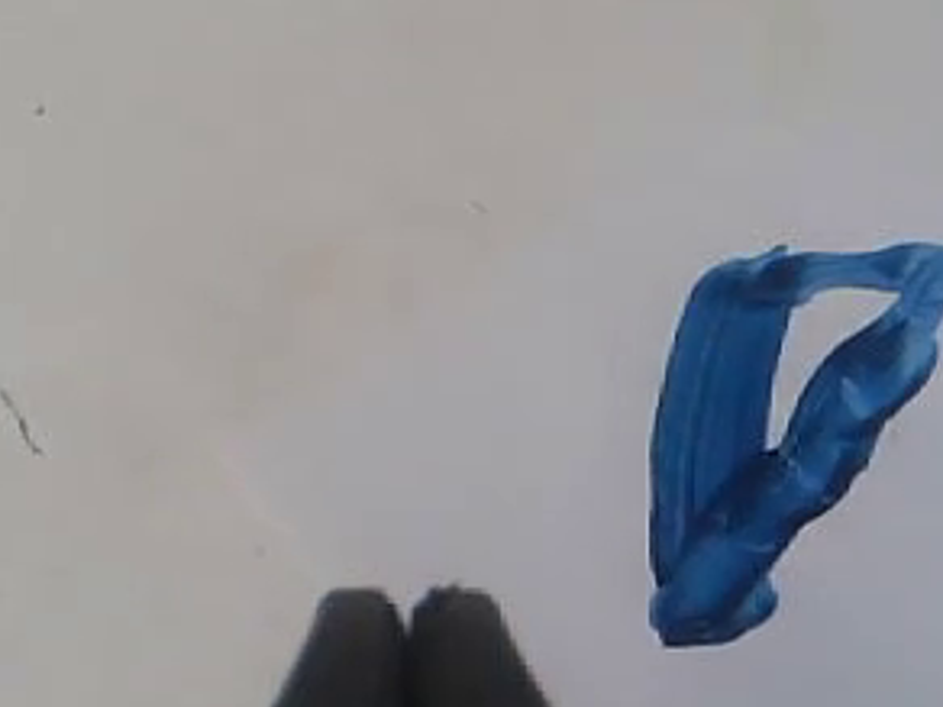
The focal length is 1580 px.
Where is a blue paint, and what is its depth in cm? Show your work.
Location: (734, 498)
Endpoints: (661, 399), (864, 464)
Size in pixels = sqrt((864 - 661)^2 + (464 - 399)^2) = 213 px
Real size: about 5.3 cm
Depth = focal length * real size / size in pixels = 1580 * 5.3 / 213 = 39.3 cm
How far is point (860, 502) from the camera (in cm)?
38.5
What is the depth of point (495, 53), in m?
0.529
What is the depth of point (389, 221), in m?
0.485
